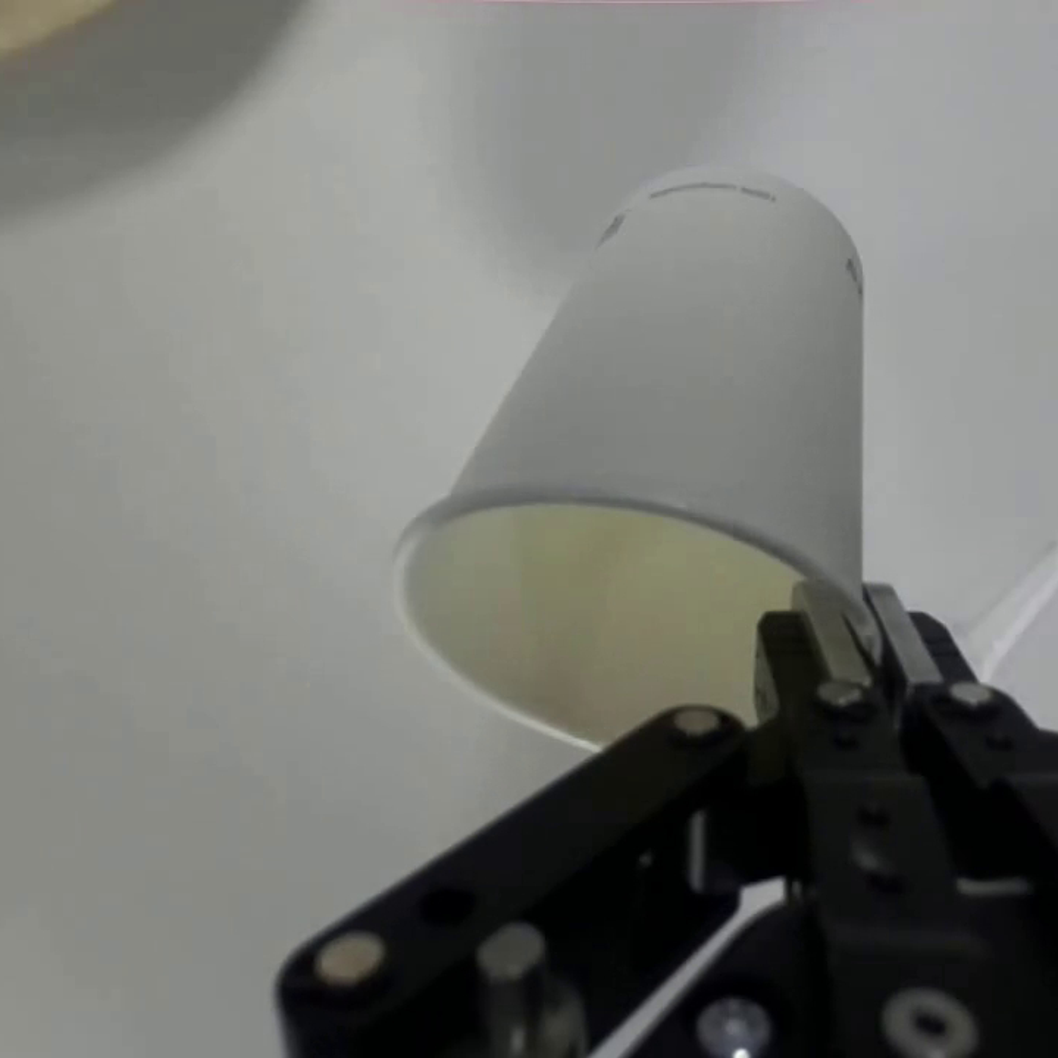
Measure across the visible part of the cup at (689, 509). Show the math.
True span ≈ 12.1 cm
Endpoints: (543, 730), (858, 254)
Span in the image = sqrt((858 - 543)^2 + (730 - 254)^2) = 571 px
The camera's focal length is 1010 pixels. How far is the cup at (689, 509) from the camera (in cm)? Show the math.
Distance = focal length * true span / span in the image = 1010 * 12.1 / 571 = 21.4 cm
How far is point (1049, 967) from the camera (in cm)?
8.5
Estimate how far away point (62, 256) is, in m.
0.219
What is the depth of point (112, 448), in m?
0.226
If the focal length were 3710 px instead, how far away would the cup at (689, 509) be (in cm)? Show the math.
Distance = focal length * true span / span in the image = 3710 * 12.1 / 571 = 78.6 cm
